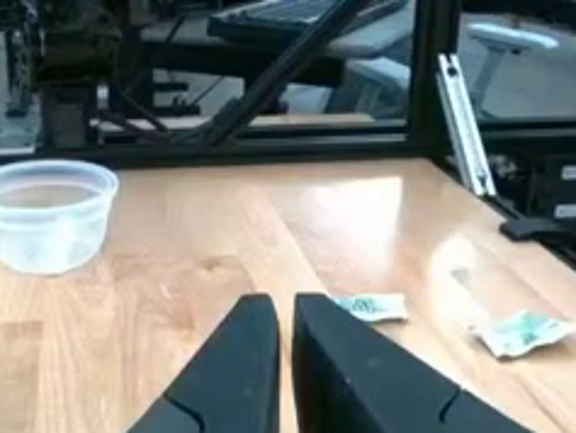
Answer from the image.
i need the depth for the surface at (151,332)
I need it in meters. A rough figure will do.
Answer: 0.49 m
i need the depth for the surface at (266,57)
I need it in meters. A rough figure will do.
Answer: 1.06 m
What's the camera depth reading for the surface at (448,115)? I need it in meters. A rough figure will do.
Answer: 0.82 m
Quick one: how much further out is the surface at (528,366) than the surface at (249,392)? I need it in meters. A rough figure will do.
Answer: 0.40 m
Which is the closer of the two, the surface at (453,234) or the surface at (531,380)?
Answer: the surface at (531,380)
what is distance between the surface at (453,234) and the surface at (448,115)
I need it in meters. A rough figure will do.
Answer: 0.20 m
